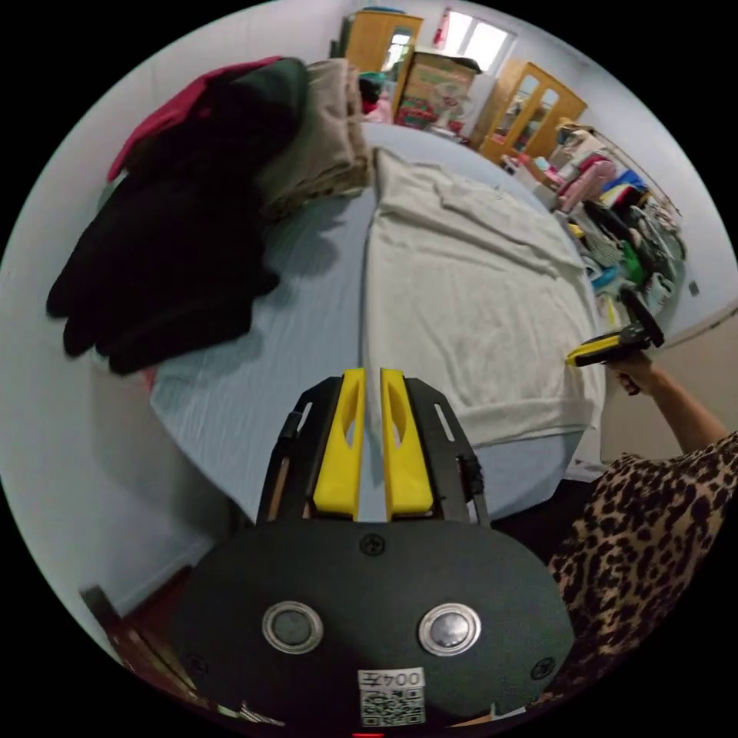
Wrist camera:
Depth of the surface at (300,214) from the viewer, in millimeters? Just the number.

323

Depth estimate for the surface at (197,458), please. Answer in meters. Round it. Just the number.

0.22

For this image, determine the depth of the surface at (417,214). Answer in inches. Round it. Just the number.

13

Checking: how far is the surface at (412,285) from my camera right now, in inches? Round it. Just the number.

12

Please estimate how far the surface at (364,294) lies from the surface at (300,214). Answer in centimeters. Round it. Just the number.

22

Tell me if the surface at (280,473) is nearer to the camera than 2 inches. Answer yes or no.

No.

